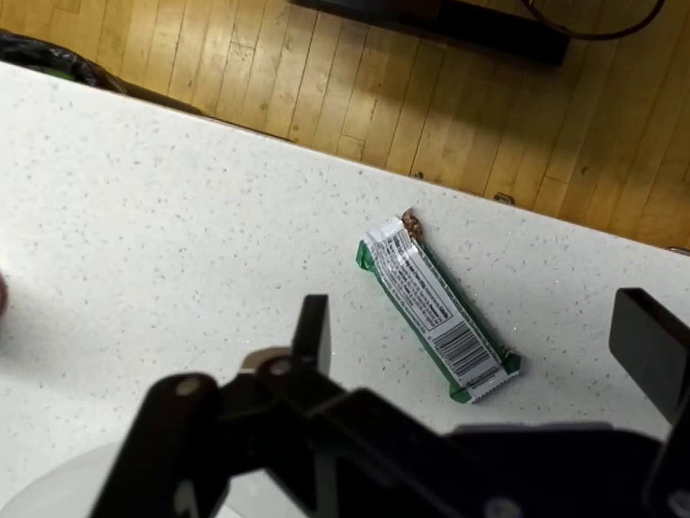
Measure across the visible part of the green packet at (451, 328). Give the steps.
True span: about 13.2 cm
Edge pixels: (380, 226), (493, 388)
Span in pixels = sqrt((493 - 380)^2 + (388 - 226)^2) = 198 px
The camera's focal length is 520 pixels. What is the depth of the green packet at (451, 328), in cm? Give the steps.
Depth = focal length * true span / span in pixels = 520 * 13.2 / 198 = 34.7 cm
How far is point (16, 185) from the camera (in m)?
0.36
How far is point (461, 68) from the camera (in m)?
1.15
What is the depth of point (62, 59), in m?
0.70
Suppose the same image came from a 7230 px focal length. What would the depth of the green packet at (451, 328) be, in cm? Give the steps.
Depth = focal length * true span / span in pixels = 7230 * 13.2 / 198 = 482.0 cm
